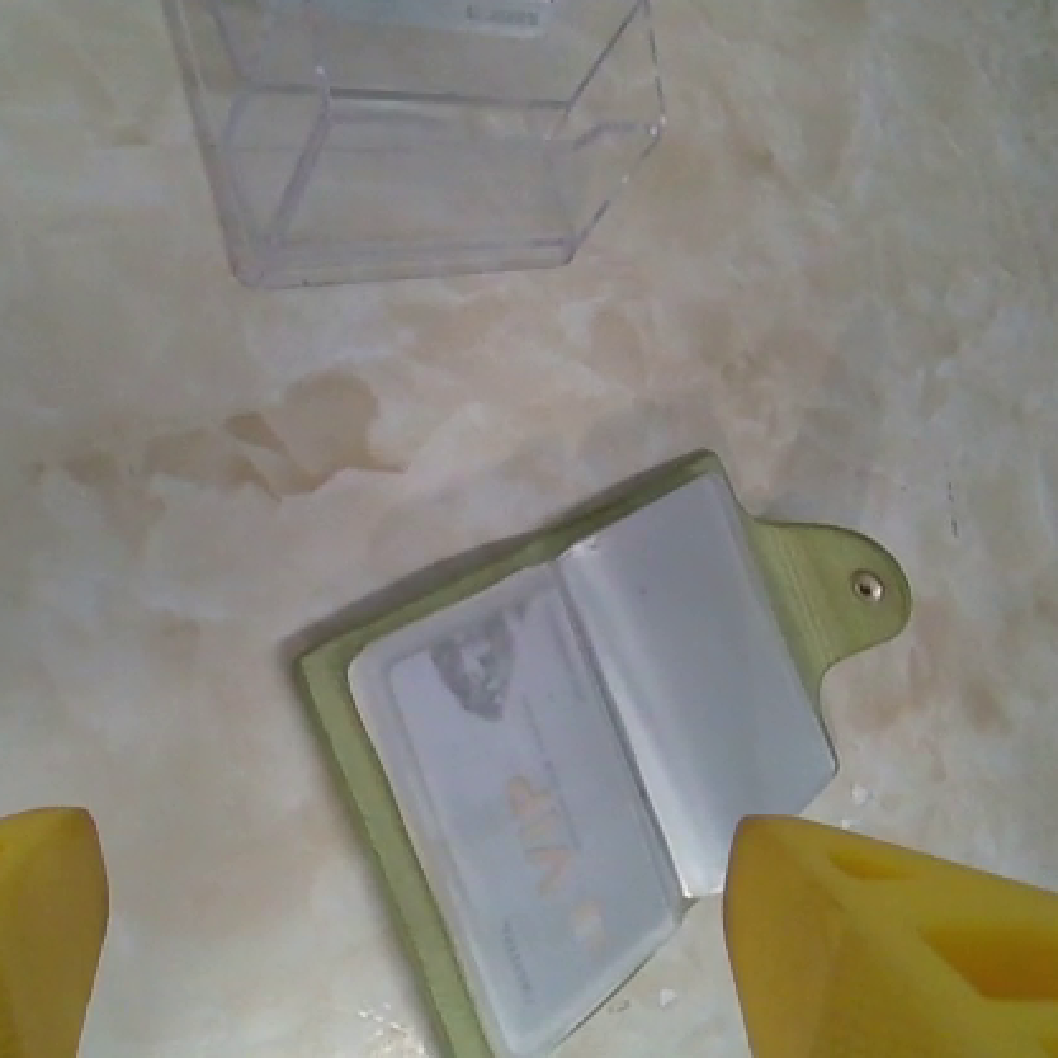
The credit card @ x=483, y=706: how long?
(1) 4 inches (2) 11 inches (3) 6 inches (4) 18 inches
1
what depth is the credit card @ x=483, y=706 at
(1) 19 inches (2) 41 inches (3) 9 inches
3
